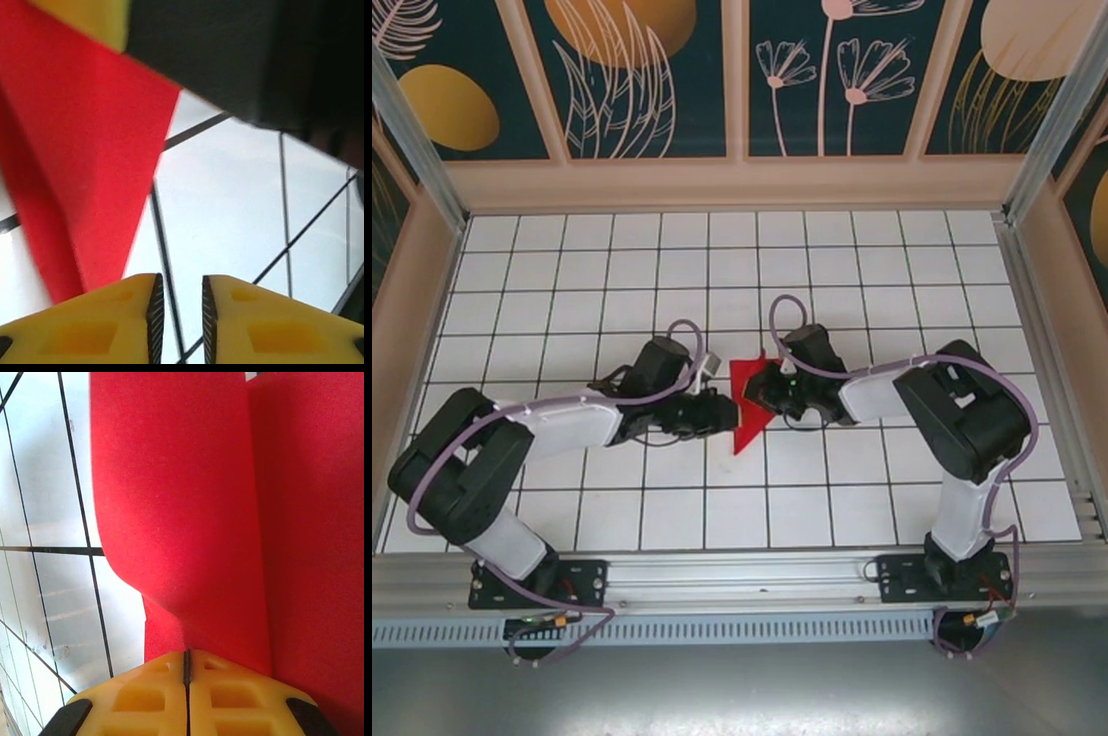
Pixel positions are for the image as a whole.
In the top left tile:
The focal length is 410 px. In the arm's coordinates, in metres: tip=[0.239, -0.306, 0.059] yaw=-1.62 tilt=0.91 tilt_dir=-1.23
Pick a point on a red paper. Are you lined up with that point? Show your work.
Red paper: at (85, 140)
Spot straight below the gripper: (55, 237)
Gap right in the image: about 0.013 m
Gap up in the image: about 0.029 m
Image right, in the arm's axes = (cos(yaw), sin(yaw)) = (cos(-1.62), sin(-1.62)) = (-0.049, -0.999)
Image up, in the arm's axes = (-sin(yaw), cos(yaw)) = (0.999, -0.049)
Move = gap right * image right + gap up * image up = 0.013 * (-0.049, -0.999) + 0.029 * (0.999, -0.049) = (0.028, -0.014) m
New position = tip + move = (0.239, -0.306) + (0.028, -0.014) = (0.267, -0.320) m
Distance to move = sqrt(0.028^2 + (-0.014)^2) = 0.031 m
Lined up (within 0.02 m)? 0.031 >= 0.02, so no
